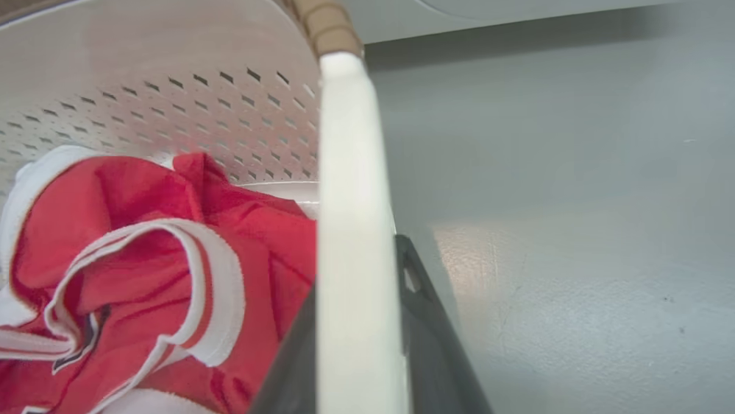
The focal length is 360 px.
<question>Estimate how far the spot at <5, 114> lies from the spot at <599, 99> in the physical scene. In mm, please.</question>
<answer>376 mm</answer>
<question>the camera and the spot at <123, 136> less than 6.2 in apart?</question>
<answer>nope</answer>
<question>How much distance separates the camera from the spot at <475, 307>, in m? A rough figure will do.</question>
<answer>0.22 m</answer>
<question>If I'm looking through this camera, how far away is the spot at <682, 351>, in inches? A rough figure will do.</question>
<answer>8 in</answer>
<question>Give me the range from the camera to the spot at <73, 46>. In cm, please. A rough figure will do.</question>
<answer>19 cm</answer>
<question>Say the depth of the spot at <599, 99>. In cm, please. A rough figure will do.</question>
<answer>25 cm</answer>
